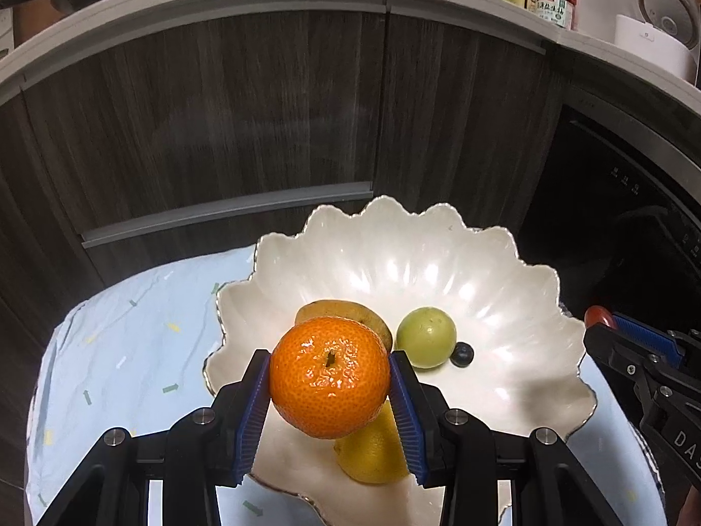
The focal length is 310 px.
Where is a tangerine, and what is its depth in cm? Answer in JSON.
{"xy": [328, 369], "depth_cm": 9.7}
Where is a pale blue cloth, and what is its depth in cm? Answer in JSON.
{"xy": [123, 360], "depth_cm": 23.5}
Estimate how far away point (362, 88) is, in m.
0.416
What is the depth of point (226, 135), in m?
0.424
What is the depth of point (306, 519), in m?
0.163
